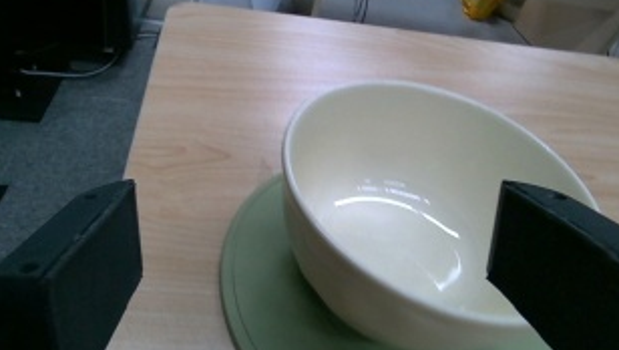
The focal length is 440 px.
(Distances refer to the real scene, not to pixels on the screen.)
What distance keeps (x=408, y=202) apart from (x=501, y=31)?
219.9 centimetres

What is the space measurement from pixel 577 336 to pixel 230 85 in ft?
0.847

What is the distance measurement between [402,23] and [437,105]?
6.220ft

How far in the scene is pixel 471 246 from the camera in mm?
217

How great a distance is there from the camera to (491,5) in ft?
7.293

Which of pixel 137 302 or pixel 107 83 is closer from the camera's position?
pixel 137 302

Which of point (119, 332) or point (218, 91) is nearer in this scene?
point (119, 332)

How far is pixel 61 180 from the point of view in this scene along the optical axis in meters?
0.966

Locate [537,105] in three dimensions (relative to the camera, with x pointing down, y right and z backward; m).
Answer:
(-0.056, 0.183, -0.366)

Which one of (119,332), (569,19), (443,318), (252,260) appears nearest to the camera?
(443,318)

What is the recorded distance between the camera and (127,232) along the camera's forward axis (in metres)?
0.086

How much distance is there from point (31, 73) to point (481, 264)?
51.62 inches

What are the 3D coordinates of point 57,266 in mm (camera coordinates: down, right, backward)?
(13, -37, -60)

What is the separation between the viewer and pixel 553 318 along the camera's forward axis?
0.082m

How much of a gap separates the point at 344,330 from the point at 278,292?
1.25 inches

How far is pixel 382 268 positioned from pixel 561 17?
2.168m

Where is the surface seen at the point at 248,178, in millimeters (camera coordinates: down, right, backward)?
(2, -34, -238)

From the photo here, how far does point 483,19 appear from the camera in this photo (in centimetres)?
220.0

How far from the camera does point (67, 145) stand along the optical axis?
103.8 cm

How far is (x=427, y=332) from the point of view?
0.474ft

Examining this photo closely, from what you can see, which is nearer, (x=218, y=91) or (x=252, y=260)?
(x=252, y=260)

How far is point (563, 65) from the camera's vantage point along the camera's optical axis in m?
0.435

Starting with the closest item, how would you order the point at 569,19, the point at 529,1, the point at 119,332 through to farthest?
the point at 119,332, the point at 569,19, the point at 529,1
